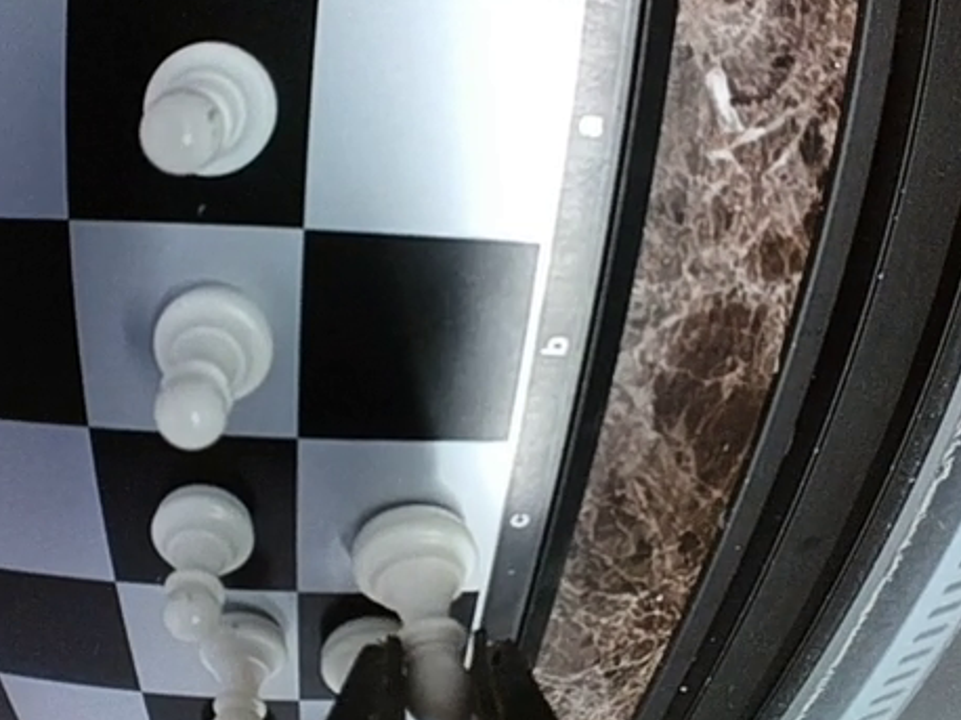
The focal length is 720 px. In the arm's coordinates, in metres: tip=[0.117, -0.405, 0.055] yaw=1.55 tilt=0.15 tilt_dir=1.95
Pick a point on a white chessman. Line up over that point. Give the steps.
White chessman: pixel (215, 339)
Spot straight below the gripper: (439, 670)
Offset right in the image ~ -0.025 m
Offset up in the image ~ 0.047 m
Image right, in the arm's axes = (cos(yaw), sin(yaw)) = (cos(1.55), sin(1.55)) = (0.021, 1.000)
Image up, in the arm's axes = (-sin(yaw), cos(yaw)) = (-1.000, 0.021)
Move = offset right * image right + offset up * image up = -0.025 * (0.021, 1.000) + 0.047 * (-1.000, 0.021) = (-0.048, -0.024) m
New position = tip + move = (0.117, -0.405) + (-0.048, -0.024) = (0.069, -0.429) m
Length of the move = sqrt((-0.048)**2 + (-0.024)**2) = 0.054 m
Lined up before moving (within 0.02 m)? 0.054 >= 0.02, so no
